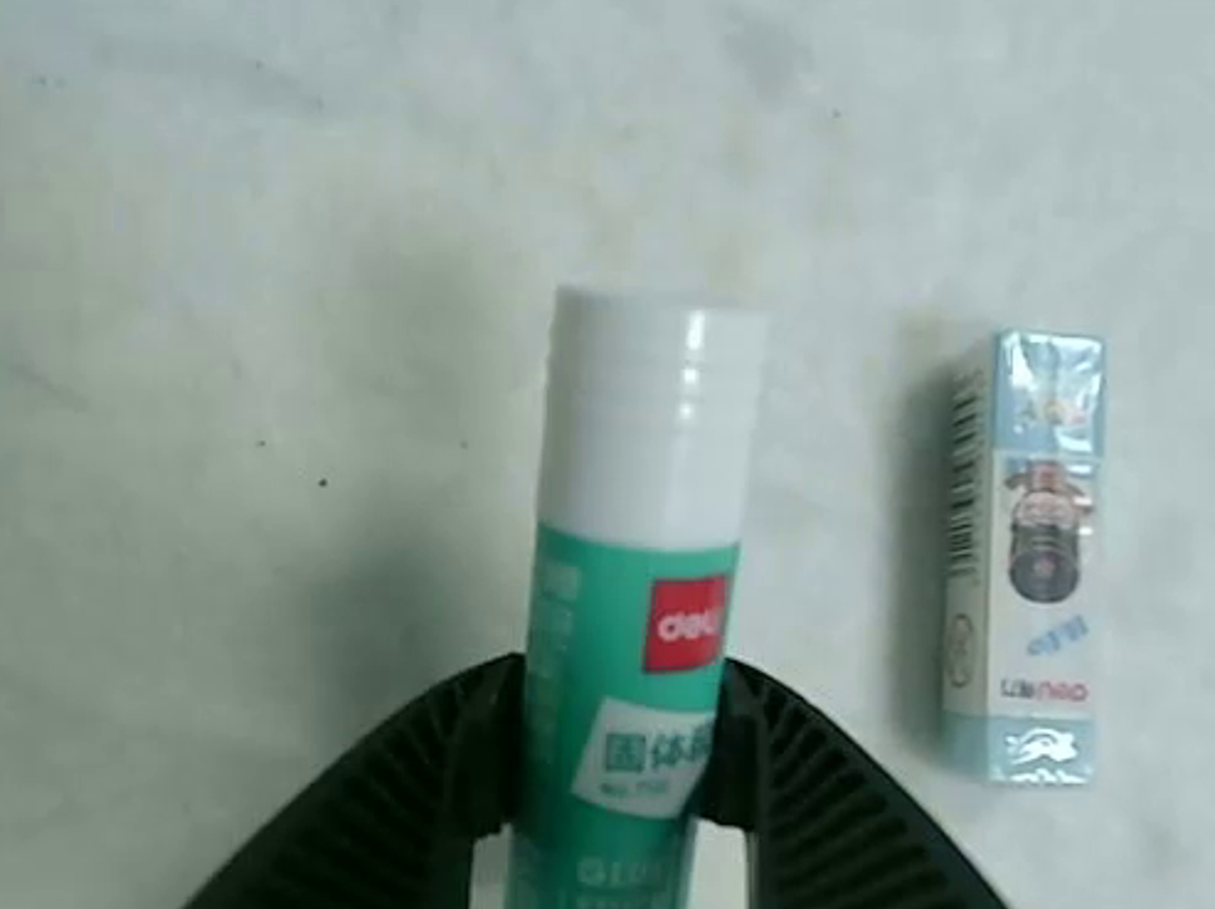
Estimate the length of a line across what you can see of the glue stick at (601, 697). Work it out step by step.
Physical span ≈ 2.1 cm
Edge pixels: (523, 691), (715, 708)
Apparent span = sqrt((715 - 523)^2 + (708 - 691)^2) = 193 px
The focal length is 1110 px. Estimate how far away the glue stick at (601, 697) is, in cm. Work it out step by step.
Distance from the camera = focal length * physical span / apparent span = 1110 * 2.1 / 193 = 12.1 cm
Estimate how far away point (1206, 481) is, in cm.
16.5
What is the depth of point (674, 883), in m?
0.12
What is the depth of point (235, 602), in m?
0.15
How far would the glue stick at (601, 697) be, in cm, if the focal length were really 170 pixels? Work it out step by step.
Distance from the camera = focal length * physical span / apparent span = 170 * 2.1 / 193 = 1.8 cm
